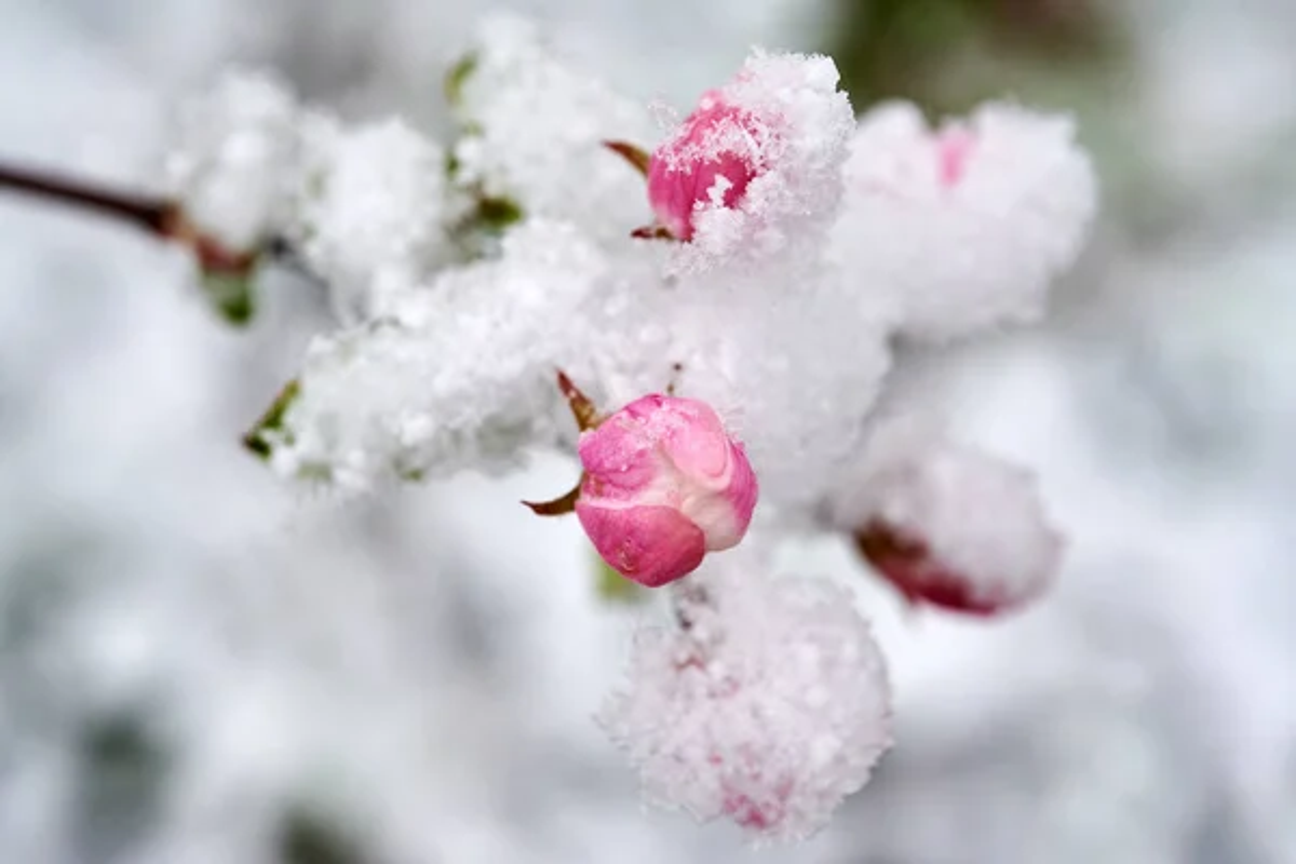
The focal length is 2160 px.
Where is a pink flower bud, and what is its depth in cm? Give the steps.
Pixel: (951, 575)
Opposite edges: (856, 545), (1044, 590)
Size in pixels = √((1044 - 856)² + (590 - 545)²) = 193 px
Real size ≈ 1.5 cm
Distance = focal length · real size / size in pixels = 2160 · 1.5 / 193 = 16.8 cm
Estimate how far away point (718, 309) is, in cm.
12.9
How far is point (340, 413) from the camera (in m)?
0.132
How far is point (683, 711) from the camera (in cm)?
13.1
